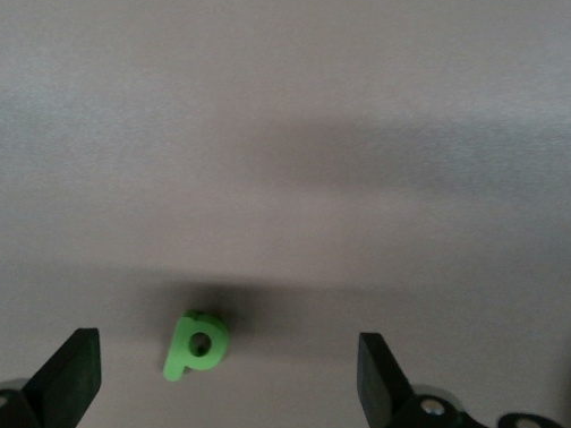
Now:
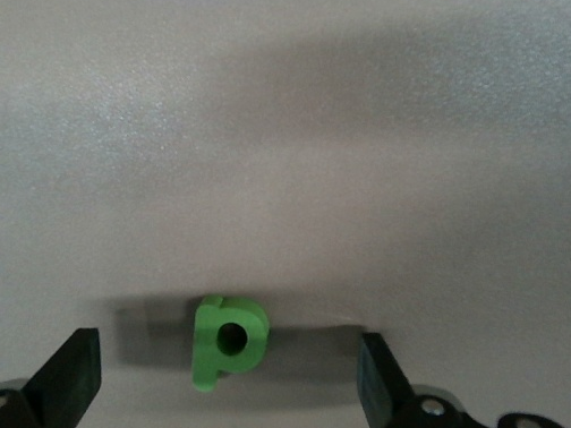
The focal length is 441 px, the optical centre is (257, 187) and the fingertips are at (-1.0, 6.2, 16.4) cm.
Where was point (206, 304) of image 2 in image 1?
[185, 316]
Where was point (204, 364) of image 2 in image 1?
[175, 360]
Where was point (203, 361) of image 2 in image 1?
[175, 358]
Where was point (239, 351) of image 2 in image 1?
[203, 353]
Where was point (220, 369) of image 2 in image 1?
[187, 366]
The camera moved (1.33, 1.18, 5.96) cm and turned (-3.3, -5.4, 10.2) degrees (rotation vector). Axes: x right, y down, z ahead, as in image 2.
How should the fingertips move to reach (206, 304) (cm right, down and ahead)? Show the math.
In image 1: (185, 316)
Lens distortion: small
Corrected for the turn = (185, 316) rotated by (3.3, 5.4, -10.2) degrees = (249, 295)
Disparity in x = 249 − 206 = 43 px
Pixels from centre = 249 − 257 = -8 px
Depth = (focal length × move right − pixels from centre × move ahead) / disparity = (441 × 1.33 − (-8) × 5.96) / 43 = (586.53 − (-47.68)) / 43 = 634.21 / 43 = 14.7 cm
Right of the camera = (x − centre x) × depth / focal length = (206 − 257) × 14.7 / 441 = -1.7 cm
Down from the camera = (y − centre y) × depth / focal length = (304 − 187) × 14.7 / 441 = 3.9 cm
Offset = (right, down, depth) − fingertips = (-1.7, 3.9, 14.7) − (-1.0, 6.2, 16.4) = (-0.7, -2.3, -1.7) cm
Between the fingers? no
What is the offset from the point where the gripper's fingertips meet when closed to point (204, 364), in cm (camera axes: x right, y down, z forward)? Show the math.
In image 1: (175, 360)
Lens distortion: small
Corrected for the turn = (175, 360) rotated by (3.3, 5.4, -10.2) degrees = (247, 338)
Disparity in x = 247 − 204 = 43 px
Pixels from centre = 247 − 257 = -10 px
Depth = (focal length × move right − pixels from centre × move ahead) / disparity = (441 × 1.33 − (-10) × 5.96) / 43 = (586.53 − (-59.6)) / 43 = 646.13 / 43 = 15.0 cm
Right of the camera = (x − centre x) × depth / focal length = (204 − 257) × 15.0 / 441 = -1.8 cm
Down from the camera = (y − centre y) × depth / focal length = (364 − 187) × 15.0 / 441 = 6.0 cm
Offset = (right, down, depth) − fingertips = (-1.8, 6.0, 15.0) − (-1.0, 6.2, 16.4) = (-0.8, -0.2, -1.4) cm
Between the fingers? yes
